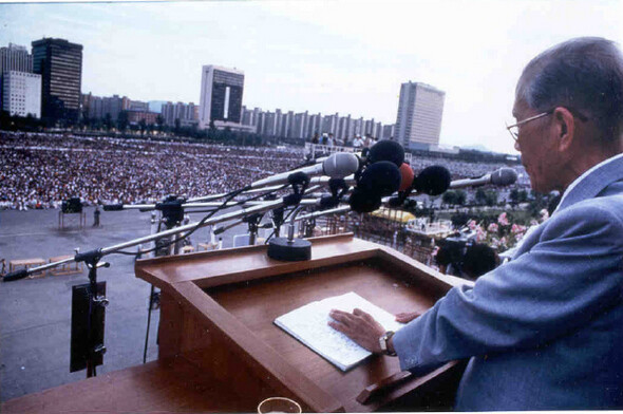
**Am I right that the foam microphone windscreen at [380, 179] is wider than 0.1 meters? (Y/N)**
N

**Longest side of the microphone at [323, 168] — how long? Use m. Answer in a sentence.**
At its longest, the microphone at [323, 168] measures roughly 0.217 meters.

